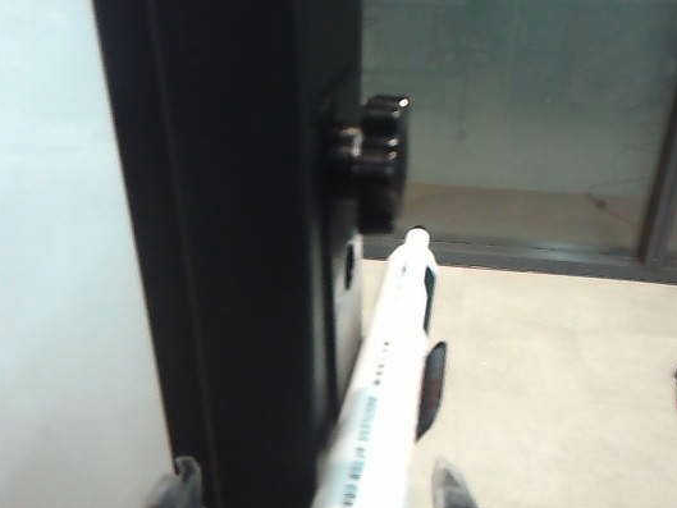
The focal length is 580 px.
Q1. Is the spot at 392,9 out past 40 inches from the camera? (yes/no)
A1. Yes

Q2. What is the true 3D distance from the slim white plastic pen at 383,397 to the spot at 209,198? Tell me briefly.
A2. Roughly 2.0 inches.

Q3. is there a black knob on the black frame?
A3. yes, there's a black knob sticking out from its side.

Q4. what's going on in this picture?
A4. a white pen-like stick with printed text on it is held up close to a tall black frame with a black knob, with a pale floor and glass panels behind.

